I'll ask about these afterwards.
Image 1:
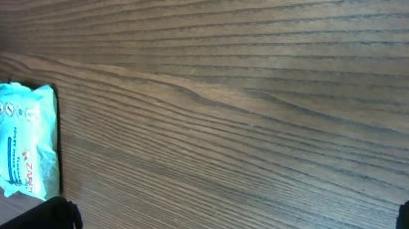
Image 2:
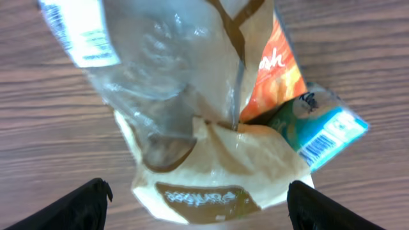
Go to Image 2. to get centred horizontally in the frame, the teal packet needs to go left.
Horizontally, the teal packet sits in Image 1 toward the left.
